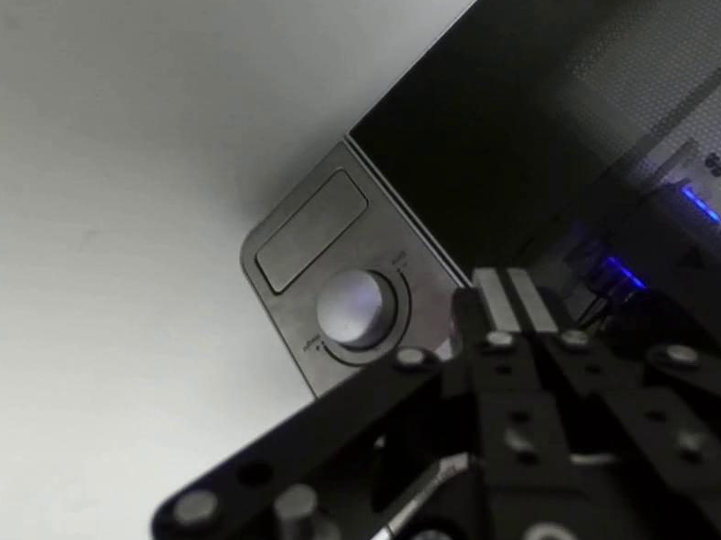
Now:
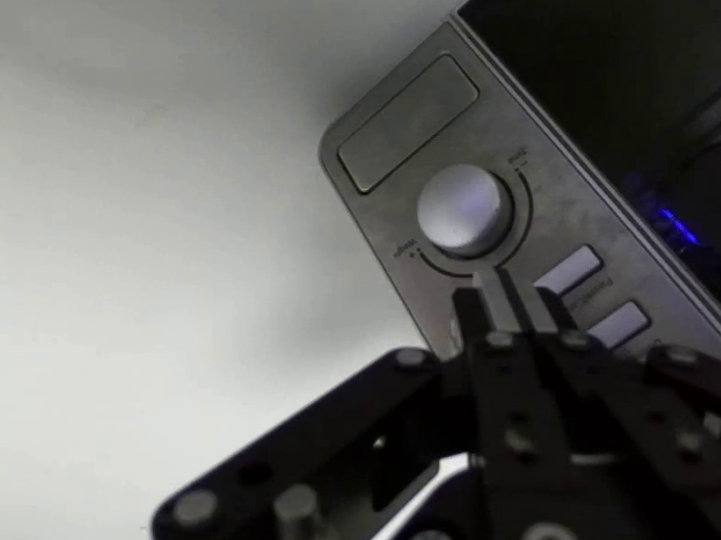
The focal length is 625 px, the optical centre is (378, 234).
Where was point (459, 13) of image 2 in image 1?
[350, 134]
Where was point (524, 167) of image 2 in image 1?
[404, 268]
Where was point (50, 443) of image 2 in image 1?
[15, 537]
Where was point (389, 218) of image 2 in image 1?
[298, 315]
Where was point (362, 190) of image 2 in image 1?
[276, 290]
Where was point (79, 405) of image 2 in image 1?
[41, 498]
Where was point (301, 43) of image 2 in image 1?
[215, 169]
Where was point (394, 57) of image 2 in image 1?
[303, 169]
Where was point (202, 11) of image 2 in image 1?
[122, 155]
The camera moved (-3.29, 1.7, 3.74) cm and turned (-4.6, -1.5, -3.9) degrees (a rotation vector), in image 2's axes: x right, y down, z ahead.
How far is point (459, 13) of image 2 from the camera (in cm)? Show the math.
Same point in image 1: (350, 134)
Lens distortion: small
Corrected for the turn = (350, 134) rotated by (4.6, 1.5, 3.9) degrees = (375, 81)
Parallax in x = 375 - 459 = -84 px
Pixels from centre = 375 - 378 = -3 px
Depth = (focal length * move right - pixels from centre * move ahead) / parallax = (625 * (-3.29) - (-3) * 3.74) / (-84) = (-2056.25 - (-11.22)) / (-84) = -2045.03 / (-84) = 24.3 cm
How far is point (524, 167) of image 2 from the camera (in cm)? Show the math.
Same point in image 1: (404, 268)
Lens distortion: small
Corrected for the turn = (404, 268) rotated by (4.6, 1.5, 3.9) degrees = (420, 220)
Parallax in x = 420 - 524 = -104 px
Pixels from centre = 420 - 378 = 42 px
Depth = (focal length * move right - pixels from centre * move ahead) / parallax = (625 * (-3.29) - 42 * 3.74) / (-104) = (-2056.25 - 157.08) / (-104) = -2213.33 / (-104) = 21.3 cm
